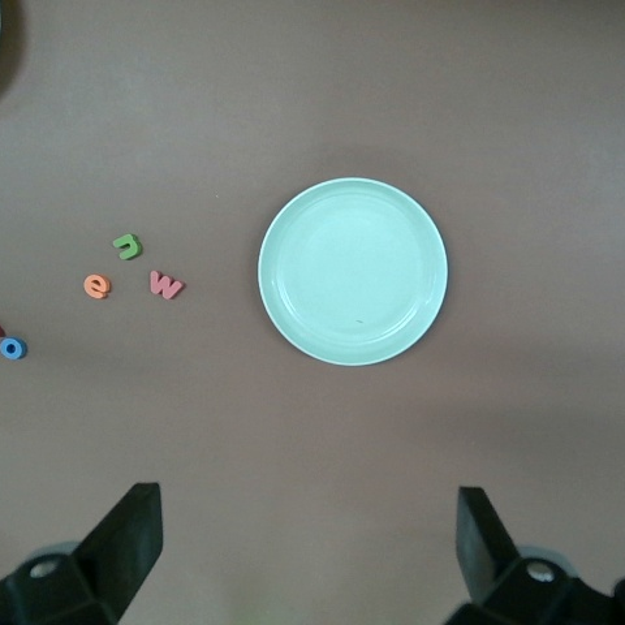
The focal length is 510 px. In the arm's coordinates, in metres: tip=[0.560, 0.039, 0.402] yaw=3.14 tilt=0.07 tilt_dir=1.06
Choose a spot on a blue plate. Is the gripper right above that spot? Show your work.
Blue plate: pixel (353, 261)
Spot straight below the gripper: (345, 305)
Error right in the image: about 0.010 m
Error up in the image: about 0.048 m
Image right, in the arm's axes = (cos(yaw), sin(yaw)) = (cos(3.14), sin(3.14)) = (-1.000, 0.002)
Image up, in the arm's axes = (-sin(yaw), cos(yaw)) = (-0.002, -1.000)
Move = error right * image right + error up * image up = 0.010 * (-1.000, 0.002) + 0.048 * (-0.002, -1.000) = (-0.010, -0.048) m
Goal = tip + move = (0.560, 0.039) + (-0.010, -0.048) = (0.550, -0.009) m
Distance to move = sqrt((-0.010)^2 + (-0.048)^2) = 0.049 m
Lined up (within 0.02 m)? 0.049 >= 0.02, so no
